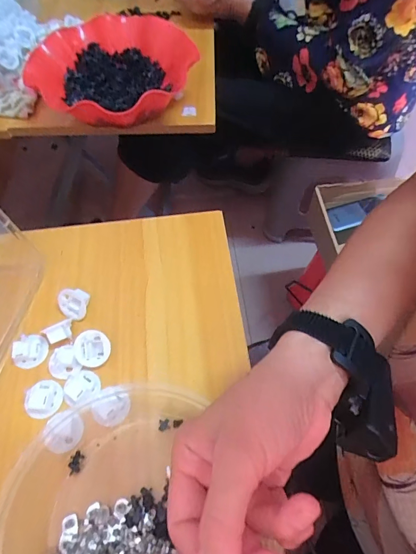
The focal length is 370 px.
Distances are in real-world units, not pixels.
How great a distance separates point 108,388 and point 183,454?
141 mm

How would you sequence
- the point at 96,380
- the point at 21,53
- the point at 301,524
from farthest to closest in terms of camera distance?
the point at 21,53 → the point at 96,380 → the point at 301,524

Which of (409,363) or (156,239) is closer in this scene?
(409,363)

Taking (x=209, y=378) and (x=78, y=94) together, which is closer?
(x=209, y=378)

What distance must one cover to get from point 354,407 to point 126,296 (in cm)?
23.9

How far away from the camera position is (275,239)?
1.050m

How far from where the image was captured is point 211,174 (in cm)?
108.2

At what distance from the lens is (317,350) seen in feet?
0.718

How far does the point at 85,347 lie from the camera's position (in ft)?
1.119

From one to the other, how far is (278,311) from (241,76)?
0.534 metres

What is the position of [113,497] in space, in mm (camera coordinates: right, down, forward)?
(-74, 173, 288)

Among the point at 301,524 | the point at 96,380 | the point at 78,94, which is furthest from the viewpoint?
the point at 78,94

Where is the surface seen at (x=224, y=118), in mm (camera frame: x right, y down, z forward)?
(32, -306, 711)

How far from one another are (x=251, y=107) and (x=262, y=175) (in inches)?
13.67

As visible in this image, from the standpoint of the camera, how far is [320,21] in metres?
0.656

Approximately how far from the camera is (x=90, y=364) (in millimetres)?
339

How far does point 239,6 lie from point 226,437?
688 mm

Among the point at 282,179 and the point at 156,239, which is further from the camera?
the point at 282,179

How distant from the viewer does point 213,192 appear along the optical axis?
1156 mm

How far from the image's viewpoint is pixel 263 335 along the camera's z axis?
2.978ft

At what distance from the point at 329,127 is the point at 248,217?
21.05 inches

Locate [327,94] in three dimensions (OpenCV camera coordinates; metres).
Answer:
(0.206, -0.315, 0.637)

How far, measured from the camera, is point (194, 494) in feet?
0.666
